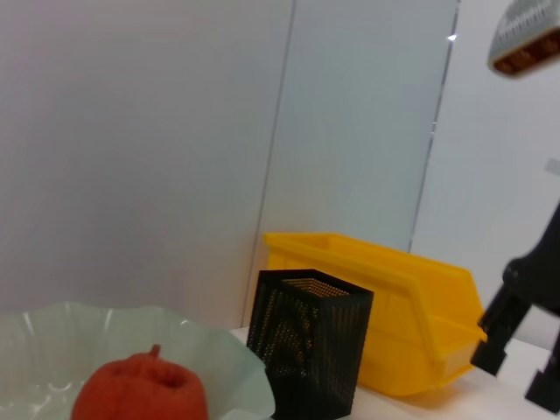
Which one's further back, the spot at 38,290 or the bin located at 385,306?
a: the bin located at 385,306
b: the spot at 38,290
a
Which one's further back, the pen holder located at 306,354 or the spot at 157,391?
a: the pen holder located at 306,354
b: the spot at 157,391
a
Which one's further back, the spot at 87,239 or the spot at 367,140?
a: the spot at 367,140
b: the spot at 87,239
a
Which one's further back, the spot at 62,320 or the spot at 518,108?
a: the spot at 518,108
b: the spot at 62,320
a
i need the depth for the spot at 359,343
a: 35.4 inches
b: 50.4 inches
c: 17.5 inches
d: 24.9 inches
c
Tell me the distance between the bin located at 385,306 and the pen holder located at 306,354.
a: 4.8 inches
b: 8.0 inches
a
